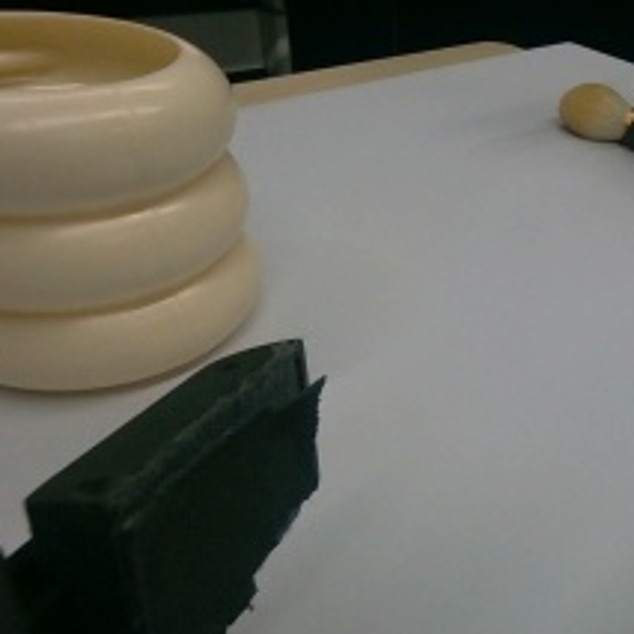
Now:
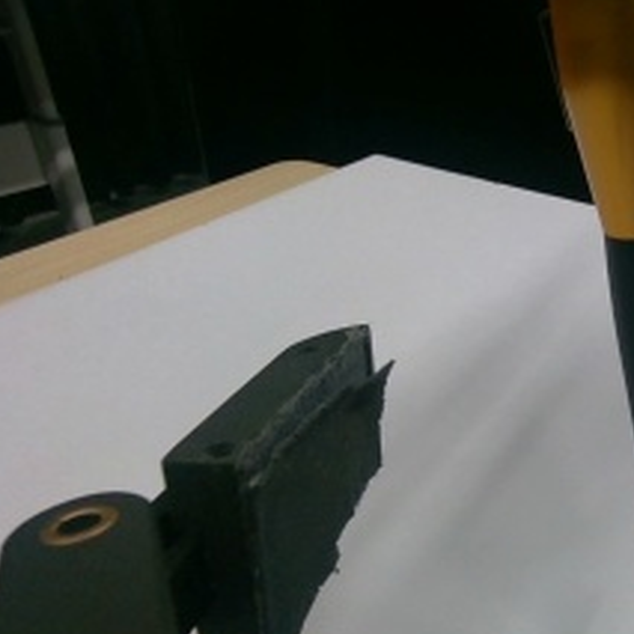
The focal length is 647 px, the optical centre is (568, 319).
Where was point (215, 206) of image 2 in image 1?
[431, 64]
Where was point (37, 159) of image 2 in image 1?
[261, 43]
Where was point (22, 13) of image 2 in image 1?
out of view
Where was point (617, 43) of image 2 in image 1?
moved
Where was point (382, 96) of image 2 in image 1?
[559, 16]
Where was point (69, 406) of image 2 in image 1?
[346, 155]
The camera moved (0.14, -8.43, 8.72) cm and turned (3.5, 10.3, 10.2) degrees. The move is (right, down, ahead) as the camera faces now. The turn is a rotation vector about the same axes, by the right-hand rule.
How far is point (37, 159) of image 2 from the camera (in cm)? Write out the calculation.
Match in image 1: (261, 43)
Lens distortion: too large to triangulate
Estimated depth ≈ 150.5 cm
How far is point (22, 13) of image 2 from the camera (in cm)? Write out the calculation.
Match in image 1: out of view, so can't triangulate
Estimated depth ≈ 135.9 cm
